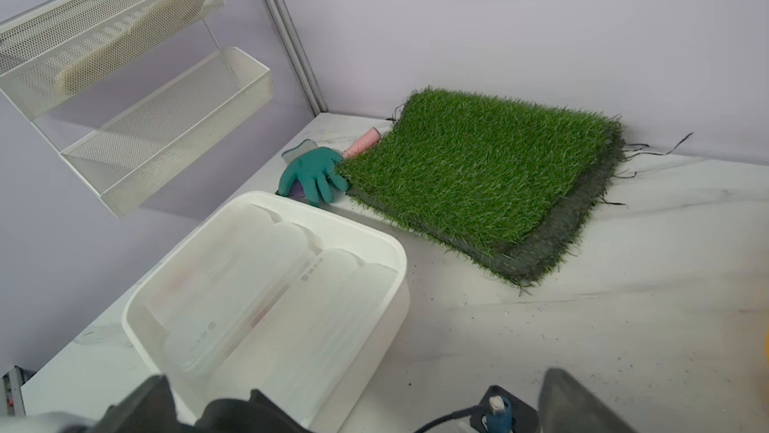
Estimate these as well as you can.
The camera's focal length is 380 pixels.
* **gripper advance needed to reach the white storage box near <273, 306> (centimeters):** 30.0
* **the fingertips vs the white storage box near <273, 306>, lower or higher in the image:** lower
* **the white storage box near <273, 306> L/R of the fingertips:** left
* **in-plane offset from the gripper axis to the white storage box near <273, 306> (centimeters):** left: 10.2 / down: 26.7
